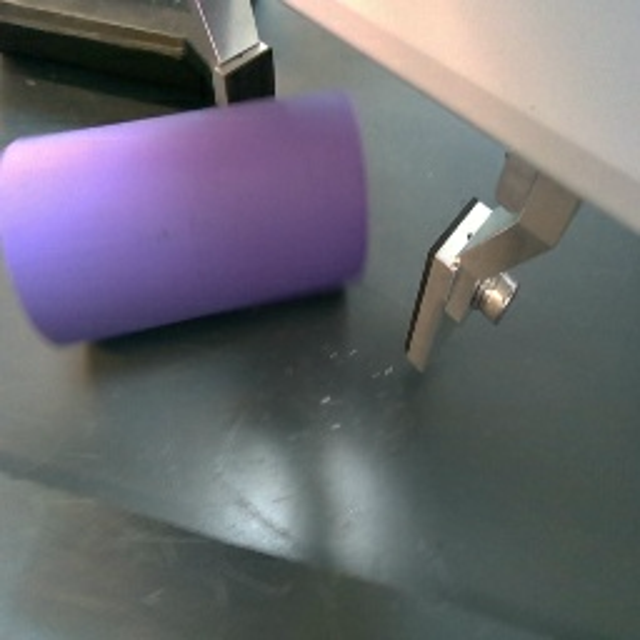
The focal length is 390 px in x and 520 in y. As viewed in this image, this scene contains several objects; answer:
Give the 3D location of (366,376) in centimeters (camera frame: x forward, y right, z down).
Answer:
(13.9, 1.9, 1.5)

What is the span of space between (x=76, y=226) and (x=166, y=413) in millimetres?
52

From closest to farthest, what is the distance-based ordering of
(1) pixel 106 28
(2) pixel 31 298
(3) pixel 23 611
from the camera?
(3) pixel 23 611 → (2) pixel 31 298 → (1) pixel 106 28

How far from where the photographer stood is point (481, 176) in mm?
177

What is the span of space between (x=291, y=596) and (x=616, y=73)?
0.102 m

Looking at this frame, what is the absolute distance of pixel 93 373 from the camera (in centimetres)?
13.6

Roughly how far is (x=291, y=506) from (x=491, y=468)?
66 mm

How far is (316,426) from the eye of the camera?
0.132 meters

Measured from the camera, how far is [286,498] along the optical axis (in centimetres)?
12.3

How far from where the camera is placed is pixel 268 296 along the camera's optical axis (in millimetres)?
134

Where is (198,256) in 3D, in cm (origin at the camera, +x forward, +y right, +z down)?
(11.9, -3.5, -1.5)

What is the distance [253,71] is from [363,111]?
63 mm

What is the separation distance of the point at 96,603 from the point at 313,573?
0.052 meters

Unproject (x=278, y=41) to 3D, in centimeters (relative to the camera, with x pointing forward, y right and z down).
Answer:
(21.0, -1.8, -11.3)

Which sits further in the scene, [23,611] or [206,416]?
[206,416]

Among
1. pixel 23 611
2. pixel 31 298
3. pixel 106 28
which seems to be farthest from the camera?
pixel 106 28

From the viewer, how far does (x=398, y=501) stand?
0.124 m

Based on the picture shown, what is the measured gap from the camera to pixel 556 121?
0.060m

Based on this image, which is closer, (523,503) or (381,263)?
(523,503)

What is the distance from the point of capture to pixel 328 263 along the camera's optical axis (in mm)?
131

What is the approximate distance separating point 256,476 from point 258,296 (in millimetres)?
44

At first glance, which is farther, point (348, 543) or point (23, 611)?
point (348, 543)

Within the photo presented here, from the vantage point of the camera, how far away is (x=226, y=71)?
0.145 metres
